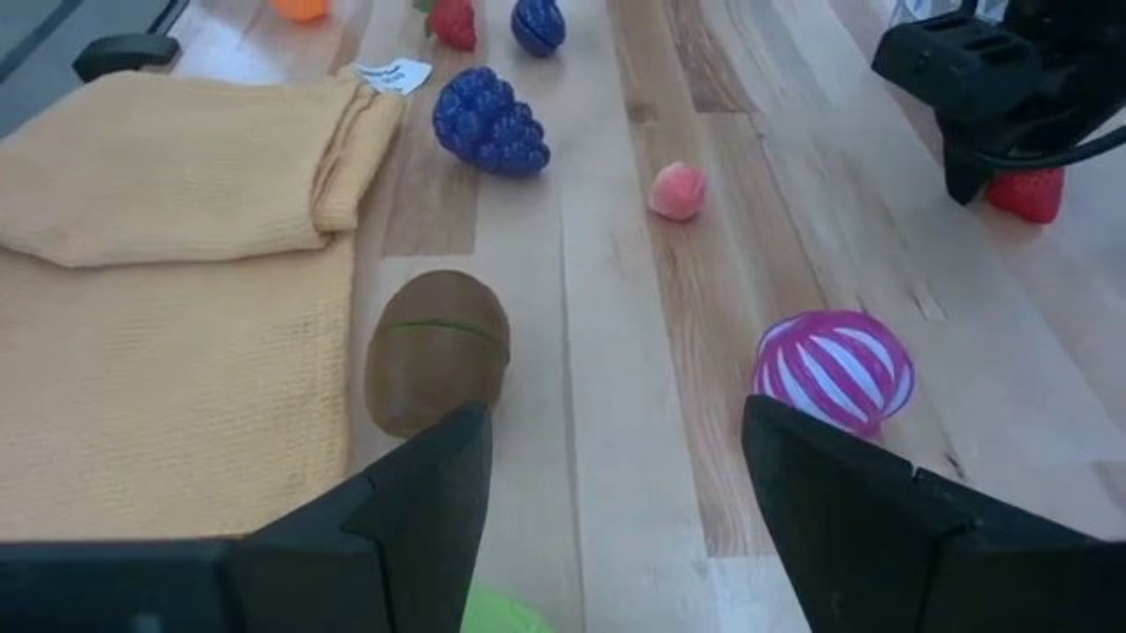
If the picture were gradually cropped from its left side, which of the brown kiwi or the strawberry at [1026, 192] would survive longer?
the strawberry
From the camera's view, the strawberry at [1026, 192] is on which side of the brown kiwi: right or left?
right
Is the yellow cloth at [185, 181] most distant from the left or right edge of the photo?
right
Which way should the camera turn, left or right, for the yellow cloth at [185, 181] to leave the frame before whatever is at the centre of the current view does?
right
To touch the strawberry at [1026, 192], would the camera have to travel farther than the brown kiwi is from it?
yes
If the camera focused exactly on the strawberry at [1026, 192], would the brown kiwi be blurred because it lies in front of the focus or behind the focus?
in front of the focus
